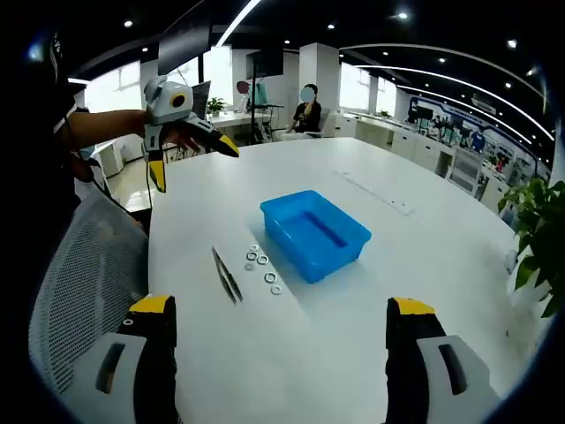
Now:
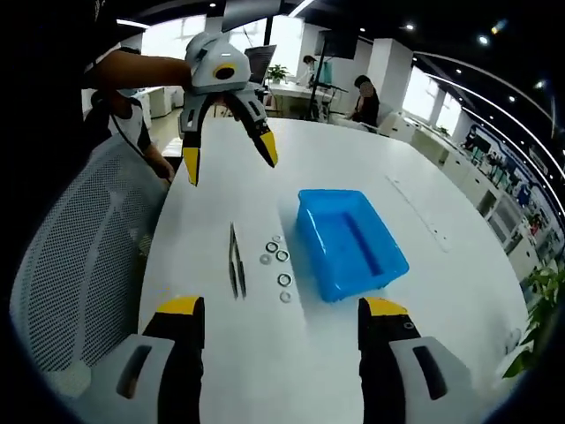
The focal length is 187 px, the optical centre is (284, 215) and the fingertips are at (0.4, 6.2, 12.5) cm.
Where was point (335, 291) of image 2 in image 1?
[314, 269]
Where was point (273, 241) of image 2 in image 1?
[251, 251]
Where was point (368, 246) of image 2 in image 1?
[333, 231]
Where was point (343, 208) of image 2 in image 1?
[303, 208]
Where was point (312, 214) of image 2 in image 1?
[277, 220]
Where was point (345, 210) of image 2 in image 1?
[305, 210]
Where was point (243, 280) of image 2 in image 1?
[236, 287]
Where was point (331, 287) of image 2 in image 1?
[310, 270]
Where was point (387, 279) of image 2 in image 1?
[356, 250]
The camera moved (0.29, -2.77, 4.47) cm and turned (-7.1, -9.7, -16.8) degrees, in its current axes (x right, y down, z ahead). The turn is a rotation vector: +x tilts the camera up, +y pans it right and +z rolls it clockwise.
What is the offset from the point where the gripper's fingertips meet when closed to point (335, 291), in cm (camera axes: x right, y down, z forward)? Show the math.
Same point in image 1: (314, 269)
Lens distortion: too large to triangulate
Depth by eye ~ 18.0 cm
Right of the camera ~ 5.4 cm
Down from the camera ~ 7.9 cm
From the fingertips = (right, down, depth) - fingertips = (5.4, 7.9, 18.0) - (0.4, 6.2, 12.5) = (5.0, 1.7, 5.5) cm
Would closing now pinch that exact spot? no
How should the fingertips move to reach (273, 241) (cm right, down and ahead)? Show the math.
Same point in image 1: (251, 251)
Lens distortion: small
With the camera's turn undone = (251, 251) rotated by (7.1, 9.7, 16.8) degrees = (277, 221)
Shift in y = 221 - 241 = -20 px
Pixels from centre = 221 - 215 = 6 px
Depth = (focal length * move down - pixels from centre * move ahead) / shift = (187 * (-2.77) - 6 * 4.47) / (-20) = (-517.99 - 26.82) / (-20) = -544.81 / (-20) = 27.2 cm
Right of the camera = (x - centre x) * depth / focal length = (273 - 284) * 27.2 / 187 = -1.6 cm
Down from the camera = (y - centre y) * depth / focal length = (241 - 215) * 27.2 / 187 = 3.8 cm
From the fingertips = (right, down, depth) - fingertips = (-1.6, 3.8, 27.2) - (0.4, 6.2, 12.5) = (-2.0, -2.4, 14.7) cm
Would closing now pinch that exact spot? no
